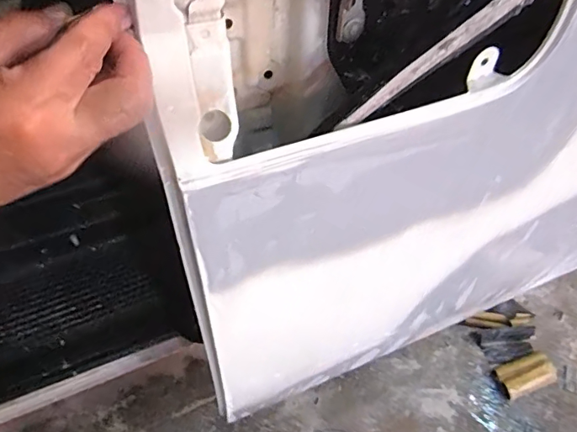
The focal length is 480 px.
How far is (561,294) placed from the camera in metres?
1.391

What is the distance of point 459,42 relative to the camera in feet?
1.134

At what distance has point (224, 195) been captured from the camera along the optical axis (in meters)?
0.341

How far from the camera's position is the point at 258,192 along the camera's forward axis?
13.91 inches

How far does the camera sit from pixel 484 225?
54.8cm

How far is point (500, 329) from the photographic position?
1.289 metres

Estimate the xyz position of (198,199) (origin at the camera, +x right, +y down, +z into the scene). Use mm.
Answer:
(-62, -11, 332)

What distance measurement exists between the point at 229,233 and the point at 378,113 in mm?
147

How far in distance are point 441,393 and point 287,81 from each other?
1049 millimetres

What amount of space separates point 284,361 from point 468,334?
2.448 ft

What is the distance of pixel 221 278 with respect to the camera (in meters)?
0.408

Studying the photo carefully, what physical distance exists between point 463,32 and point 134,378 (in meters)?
1.117

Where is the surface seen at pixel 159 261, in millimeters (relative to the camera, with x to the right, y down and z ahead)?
(-225, 80, 834)

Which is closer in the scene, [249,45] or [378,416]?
[249,45]

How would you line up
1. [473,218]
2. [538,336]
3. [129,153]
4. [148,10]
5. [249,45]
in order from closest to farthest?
[148,10] < [249,45] < [473,218] < [129,153] < [538,336]

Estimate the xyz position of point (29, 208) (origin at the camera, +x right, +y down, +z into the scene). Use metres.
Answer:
(-0.434, -0.012, 0.803)

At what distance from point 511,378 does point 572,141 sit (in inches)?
35.43

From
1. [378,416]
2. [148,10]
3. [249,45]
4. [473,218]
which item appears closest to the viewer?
[148,10]

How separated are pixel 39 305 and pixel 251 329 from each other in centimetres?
35.7

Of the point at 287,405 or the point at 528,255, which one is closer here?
the point at 528,255

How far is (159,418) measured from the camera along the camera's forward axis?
1137 millimetres

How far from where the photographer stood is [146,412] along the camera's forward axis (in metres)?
1.144

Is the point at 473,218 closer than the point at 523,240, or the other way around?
the point at 473,218
